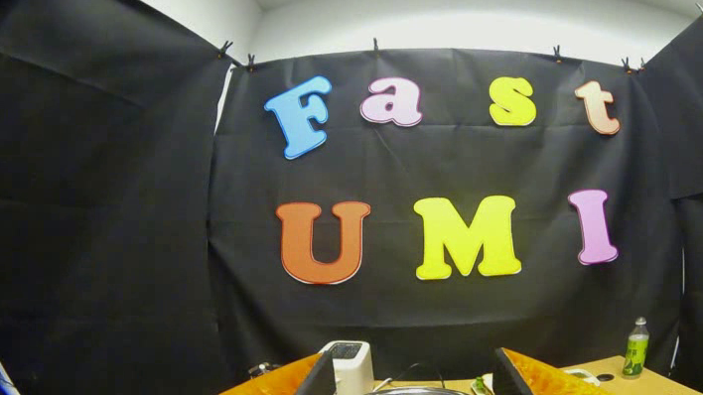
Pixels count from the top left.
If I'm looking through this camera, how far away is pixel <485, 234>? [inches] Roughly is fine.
Close to 37 inches.
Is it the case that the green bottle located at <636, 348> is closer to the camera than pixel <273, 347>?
yes
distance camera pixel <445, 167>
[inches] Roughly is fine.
Maybe 40 inches.
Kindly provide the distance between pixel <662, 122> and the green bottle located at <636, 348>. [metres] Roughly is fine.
Around 1.08 metres, point to point.
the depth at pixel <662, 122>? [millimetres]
809 millimetres, roughly.
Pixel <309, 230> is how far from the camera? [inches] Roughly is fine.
It's 40 inches away.
